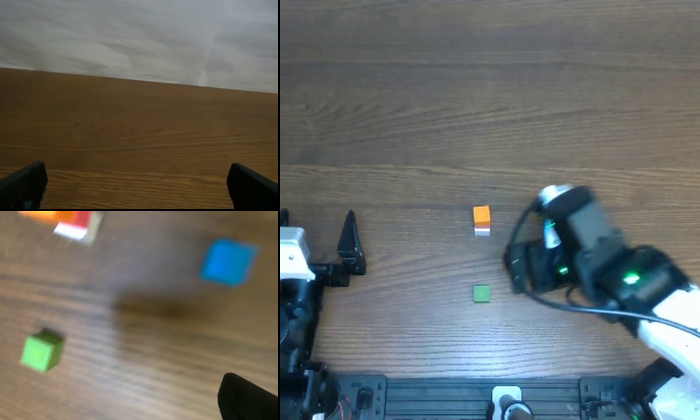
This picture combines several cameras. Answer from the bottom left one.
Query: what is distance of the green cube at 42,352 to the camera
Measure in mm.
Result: 223 millimeters.
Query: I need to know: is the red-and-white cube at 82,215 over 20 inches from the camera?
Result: Nope.
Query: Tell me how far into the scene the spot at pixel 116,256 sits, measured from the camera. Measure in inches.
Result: 9.0 inches.
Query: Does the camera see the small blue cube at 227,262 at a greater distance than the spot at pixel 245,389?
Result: Yep.
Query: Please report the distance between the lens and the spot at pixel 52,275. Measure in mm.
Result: 239 millimeters.
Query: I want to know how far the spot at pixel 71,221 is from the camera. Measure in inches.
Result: 7.3 inches.
